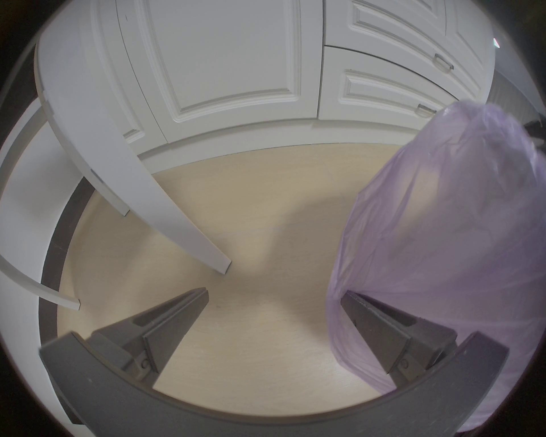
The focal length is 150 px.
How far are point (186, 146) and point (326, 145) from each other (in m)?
0.408

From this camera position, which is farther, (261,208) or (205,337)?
(261,208)

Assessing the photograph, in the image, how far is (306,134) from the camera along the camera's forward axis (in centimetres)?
37.8

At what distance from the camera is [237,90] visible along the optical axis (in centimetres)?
25.5

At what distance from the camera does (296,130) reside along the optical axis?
36.5 cm

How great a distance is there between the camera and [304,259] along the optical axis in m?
0.231

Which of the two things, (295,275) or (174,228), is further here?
(295,275)

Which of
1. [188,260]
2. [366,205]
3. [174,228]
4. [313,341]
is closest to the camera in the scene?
[174,228]

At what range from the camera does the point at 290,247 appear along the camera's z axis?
0.804 ft

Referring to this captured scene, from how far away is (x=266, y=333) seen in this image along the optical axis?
0.574 ft

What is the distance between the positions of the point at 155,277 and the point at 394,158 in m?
0.696

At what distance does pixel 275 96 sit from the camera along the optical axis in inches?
10.91

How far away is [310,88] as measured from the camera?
262 millimetres

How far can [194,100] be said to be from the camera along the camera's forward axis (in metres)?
0.251

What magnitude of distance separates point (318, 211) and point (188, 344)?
1.059 ft

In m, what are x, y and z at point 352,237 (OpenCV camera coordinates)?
(0.144, 0.033, 0.246)

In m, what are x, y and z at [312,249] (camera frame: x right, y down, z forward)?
(0.067, 0.052, 0.239)

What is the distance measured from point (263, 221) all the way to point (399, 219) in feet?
0.958

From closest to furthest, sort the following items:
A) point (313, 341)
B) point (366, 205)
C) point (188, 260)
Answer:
point (313, 341) < point (188, 260) < point (366, 205)

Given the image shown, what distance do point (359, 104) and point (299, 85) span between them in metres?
0.168

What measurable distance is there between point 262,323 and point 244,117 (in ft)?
1.369

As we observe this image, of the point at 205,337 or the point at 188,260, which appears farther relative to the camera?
the point at 188,260

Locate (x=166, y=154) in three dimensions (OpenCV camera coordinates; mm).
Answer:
(-317, -193, 356)
